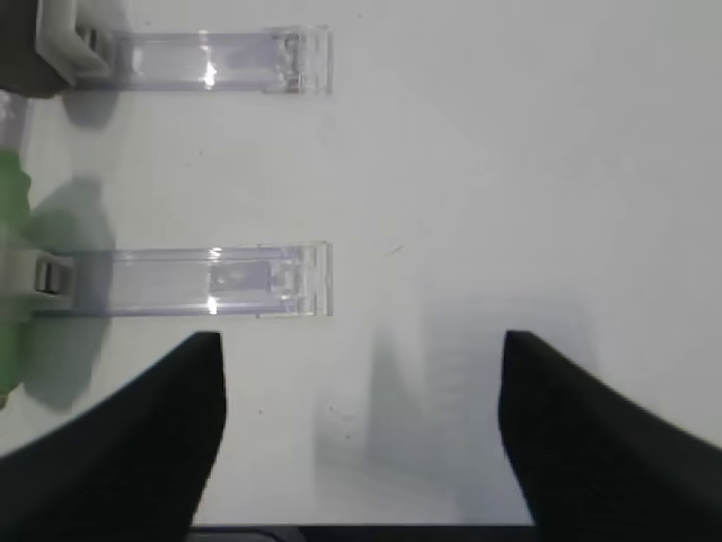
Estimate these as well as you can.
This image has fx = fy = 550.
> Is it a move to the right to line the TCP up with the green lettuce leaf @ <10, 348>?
nope
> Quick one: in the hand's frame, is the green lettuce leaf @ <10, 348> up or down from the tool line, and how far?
down 65 mm
